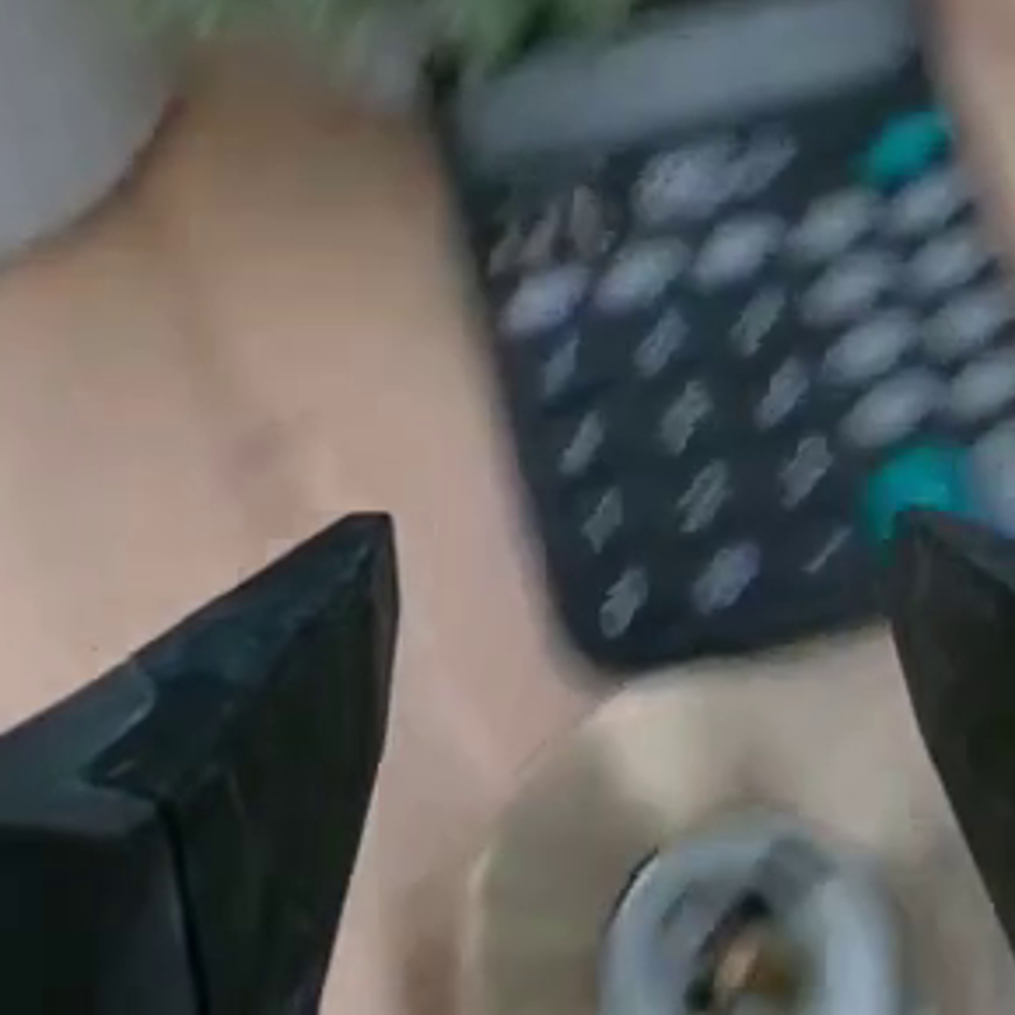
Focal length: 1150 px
[request] Would the black calculator be on the left or right hand side of a person facing the camera head-on?
[reply] Left
[request] One statement says the black calculator is right of the image centre; another says it is left. Which should be rejected, the second or the first?
[reply] The second
